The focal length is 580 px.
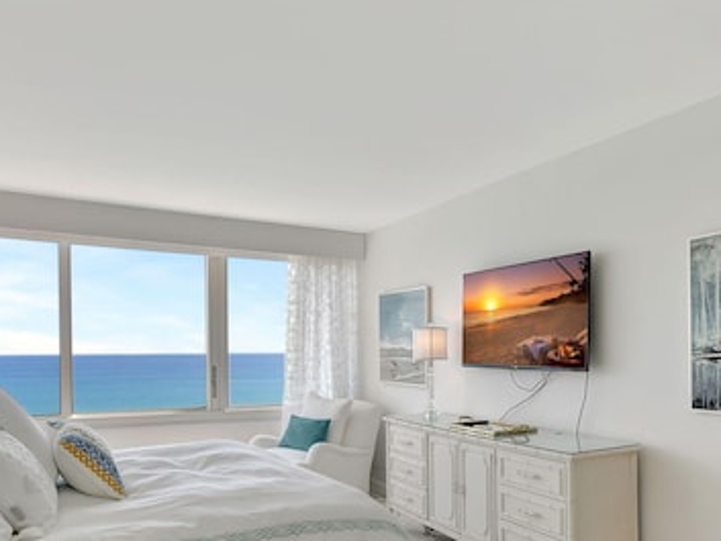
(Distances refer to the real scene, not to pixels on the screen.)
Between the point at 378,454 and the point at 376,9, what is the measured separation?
397 centimetres

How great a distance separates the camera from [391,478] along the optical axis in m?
4.08

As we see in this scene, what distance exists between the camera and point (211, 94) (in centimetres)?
270

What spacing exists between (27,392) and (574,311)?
13.6ft

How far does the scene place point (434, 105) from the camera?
9.09ft

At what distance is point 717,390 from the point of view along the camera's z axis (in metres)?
2.48

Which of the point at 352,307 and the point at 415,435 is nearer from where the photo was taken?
the point at 415,435

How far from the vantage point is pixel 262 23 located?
2.13m

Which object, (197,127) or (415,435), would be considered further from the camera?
(415,435)

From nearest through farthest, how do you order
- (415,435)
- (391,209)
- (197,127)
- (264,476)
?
(264,476)
(197,127)
(415,435)
(391,209)

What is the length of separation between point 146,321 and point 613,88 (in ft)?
14.5

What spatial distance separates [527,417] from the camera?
139 inches

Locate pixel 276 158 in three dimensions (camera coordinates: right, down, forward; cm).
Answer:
(-49, -65, 355)

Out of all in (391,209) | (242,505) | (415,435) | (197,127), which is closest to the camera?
(242,505)

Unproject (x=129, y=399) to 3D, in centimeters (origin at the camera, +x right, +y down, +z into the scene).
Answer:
(-216, 123, 544)

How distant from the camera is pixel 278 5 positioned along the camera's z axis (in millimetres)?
2019

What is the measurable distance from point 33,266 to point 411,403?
314cm

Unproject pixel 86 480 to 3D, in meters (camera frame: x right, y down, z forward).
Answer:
(-1.06, 0.83, 2.23)

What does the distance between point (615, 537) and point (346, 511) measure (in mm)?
1589

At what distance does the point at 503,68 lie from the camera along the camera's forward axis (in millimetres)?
2409

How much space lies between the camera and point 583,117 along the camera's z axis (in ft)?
9.46

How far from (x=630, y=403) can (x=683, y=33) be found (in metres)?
1.75

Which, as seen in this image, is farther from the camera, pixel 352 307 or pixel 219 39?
pixel 352 307
